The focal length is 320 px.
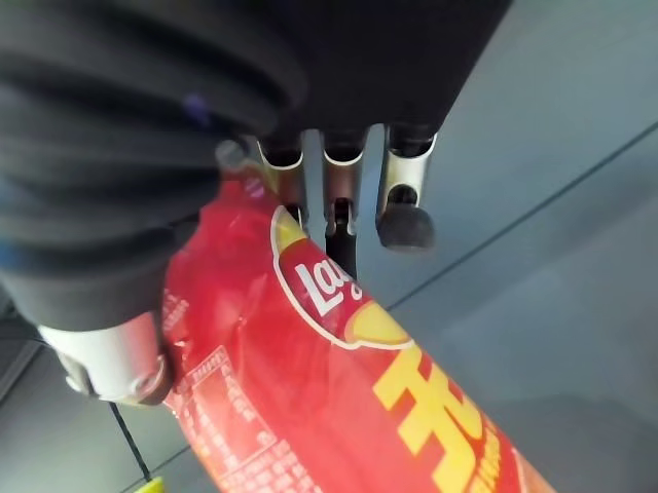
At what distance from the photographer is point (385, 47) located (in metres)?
0.064

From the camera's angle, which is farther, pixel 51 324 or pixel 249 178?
pixel 249 178

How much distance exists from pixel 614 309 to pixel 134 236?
0.331m

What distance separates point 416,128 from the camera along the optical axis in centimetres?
9.5

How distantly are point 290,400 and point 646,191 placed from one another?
12.36 inches

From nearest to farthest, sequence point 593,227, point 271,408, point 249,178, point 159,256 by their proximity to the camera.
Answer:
point 159,256 < point 271,408 < point 249,178 < point 593,227

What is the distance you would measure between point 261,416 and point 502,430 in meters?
0.283

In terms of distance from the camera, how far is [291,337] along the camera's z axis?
0.094m

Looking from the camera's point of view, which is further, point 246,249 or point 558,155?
point 558,155

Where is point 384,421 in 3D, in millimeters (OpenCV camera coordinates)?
(19, 42, 85)

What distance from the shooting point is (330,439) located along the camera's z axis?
8.4 centimetres

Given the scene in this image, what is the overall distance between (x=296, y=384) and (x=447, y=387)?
4.2cm

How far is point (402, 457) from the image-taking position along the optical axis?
8.1cm

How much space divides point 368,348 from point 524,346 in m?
0.249

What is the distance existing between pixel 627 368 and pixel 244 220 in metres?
0.315

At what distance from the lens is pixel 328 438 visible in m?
0.085

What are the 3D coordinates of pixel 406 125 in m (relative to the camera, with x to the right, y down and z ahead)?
(0.027, -0.040, 0.093)

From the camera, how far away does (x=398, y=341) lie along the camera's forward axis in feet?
0.308

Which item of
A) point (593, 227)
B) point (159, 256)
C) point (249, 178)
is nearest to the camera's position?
point (159, 256)

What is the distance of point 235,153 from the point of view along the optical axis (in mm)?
66

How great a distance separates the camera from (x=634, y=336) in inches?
9.63

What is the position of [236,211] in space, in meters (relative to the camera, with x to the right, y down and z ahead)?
(-0.024, -0.016, 0.101)

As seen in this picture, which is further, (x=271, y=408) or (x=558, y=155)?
(x=558, y=155)
